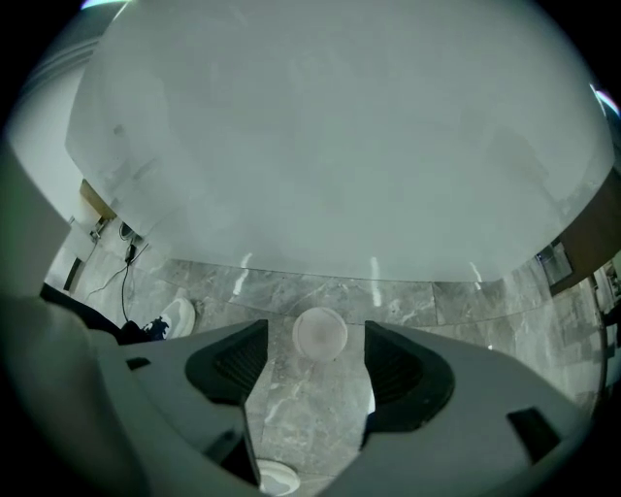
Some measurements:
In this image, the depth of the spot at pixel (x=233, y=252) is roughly thirty-six centimetres.
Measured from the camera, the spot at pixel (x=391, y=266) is thirty-two centimetres away.
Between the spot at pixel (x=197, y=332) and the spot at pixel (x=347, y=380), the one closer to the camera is the spot at pixel (x=347, y=380).
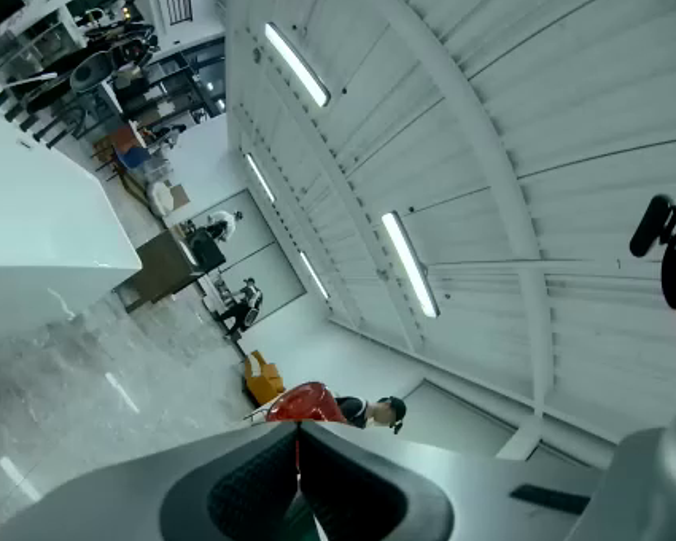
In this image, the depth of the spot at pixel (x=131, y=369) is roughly one hundred twenty-five centimetres.
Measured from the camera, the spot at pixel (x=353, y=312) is five hundred eighteen centimetres away.
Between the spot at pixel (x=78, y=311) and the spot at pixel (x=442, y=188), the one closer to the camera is the spot at pixel (x=78, y=311).
